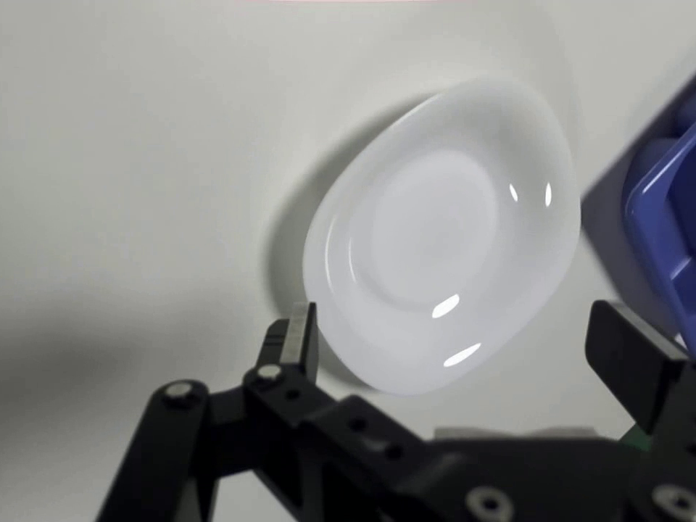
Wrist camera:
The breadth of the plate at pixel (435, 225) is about 8.6 inches.
